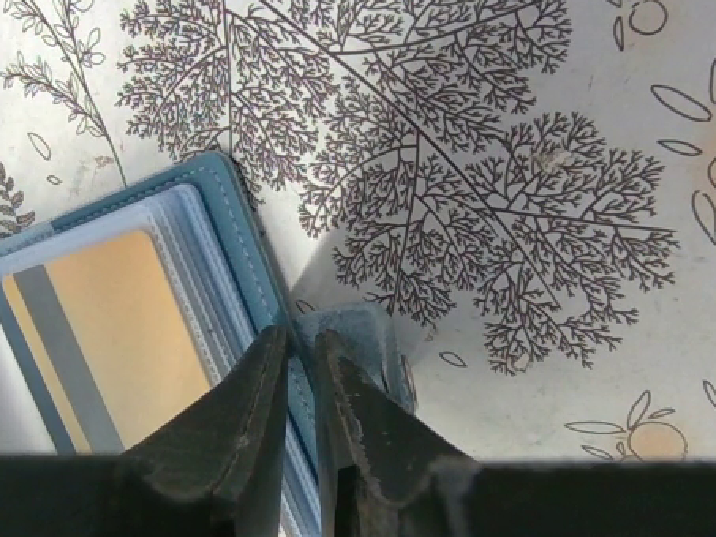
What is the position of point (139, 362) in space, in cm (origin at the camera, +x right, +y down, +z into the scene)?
(-5.1, 2.2, 15.6)

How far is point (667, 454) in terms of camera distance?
0.437ft

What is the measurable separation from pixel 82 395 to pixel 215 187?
0.216 feet

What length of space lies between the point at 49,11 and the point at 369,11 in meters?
0.079

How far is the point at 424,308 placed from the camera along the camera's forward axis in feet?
0.466

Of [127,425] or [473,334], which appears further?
[127,425]

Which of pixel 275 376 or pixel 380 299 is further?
pixel 380 299

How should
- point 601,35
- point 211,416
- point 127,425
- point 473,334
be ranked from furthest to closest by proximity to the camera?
1. point 127,425
2. point 473,334
3. point 601,35
4. point 211,416

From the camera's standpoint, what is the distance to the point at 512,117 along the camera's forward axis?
0.406ft

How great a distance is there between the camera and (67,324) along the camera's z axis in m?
0.160

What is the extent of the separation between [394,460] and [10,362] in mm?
134

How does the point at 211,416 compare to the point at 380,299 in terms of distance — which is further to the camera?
the point at 380,299

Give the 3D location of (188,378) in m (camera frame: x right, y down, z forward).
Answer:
(-0.039, 0.025, 0.153)

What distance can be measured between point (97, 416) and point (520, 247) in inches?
4.37

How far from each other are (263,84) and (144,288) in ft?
0.168

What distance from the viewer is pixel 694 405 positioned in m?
0.129

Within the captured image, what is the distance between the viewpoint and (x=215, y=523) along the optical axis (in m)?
0.054

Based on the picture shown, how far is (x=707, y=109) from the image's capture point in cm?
11.3

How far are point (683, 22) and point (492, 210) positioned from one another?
0.043 meters

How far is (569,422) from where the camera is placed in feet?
0.454

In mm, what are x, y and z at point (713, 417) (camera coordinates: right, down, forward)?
(64, 27, 128)

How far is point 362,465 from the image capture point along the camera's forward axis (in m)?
0.077

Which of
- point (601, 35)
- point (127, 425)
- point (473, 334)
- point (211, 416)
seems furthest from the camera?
point (127, 425)
